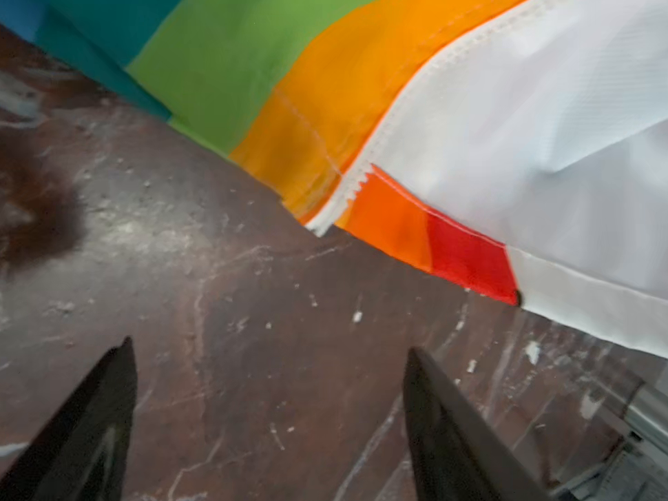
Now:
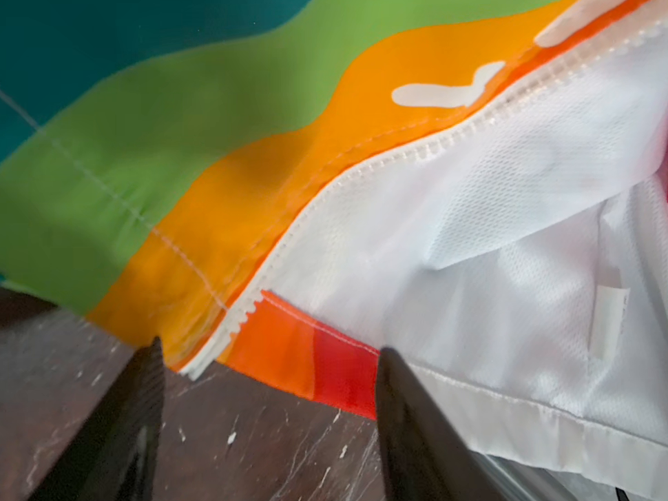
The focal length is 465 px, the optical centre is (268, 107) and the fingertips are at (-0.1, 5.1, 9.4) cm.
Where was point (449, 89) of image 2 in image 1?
out of view
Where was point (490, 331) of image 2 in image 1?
[627, 229]
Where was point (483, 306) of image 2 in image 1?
[616, 204]
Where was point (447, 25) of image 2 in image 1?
out of view
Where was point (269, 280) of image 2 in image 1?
[377, 155]
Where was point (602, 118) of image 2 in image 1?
out of view
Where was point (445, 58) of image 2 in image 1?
out of view
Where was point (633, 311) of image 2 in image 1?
out of view
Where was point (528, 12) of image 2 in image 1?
out of view
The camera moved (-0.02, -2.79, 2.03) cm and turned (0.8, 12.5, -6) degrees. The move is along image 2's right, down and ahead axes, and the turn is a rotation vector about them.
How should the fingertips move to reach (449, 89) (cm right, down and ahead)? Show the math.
Match in image 1: out of view, so can't triangulate
Depth by eye: about 11.8 cm
Right of the camera = (x - centre x) * depth / focal length = (449 - 268) * 11.8 / 465 = 4.6 cm
Down from the camera = (y - centre y) * depth / focal length = (89 - 107) * 11.8 / 465 = -0.5 cm
From the fingertips = (right, down, depth) - fingertips = (4.6, -0.5, 11.8) - (-0.1, 5.1, 9.4) = (4.7, -5.6, 2.4) cm
Would the fingertips close on that exact spot? no
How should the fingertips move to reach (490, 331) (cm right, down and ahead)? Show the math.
Match in image 1: (627, 229)
Lens distortion: small, but non-square pixels can throw off triangulation
Depth by eye: about 20.4 cm
Right of the camera: about 9.8 cm
Down from the camera: about 9.2 cm
From the fingertips = (right, down, depth) - fingertips = (9.8, 9.2, 20.4) - (-0.1, 5.1, 9.4) = (9.9, 4.1, 11.0) cm
Would the fingertips close on that exact spot? no
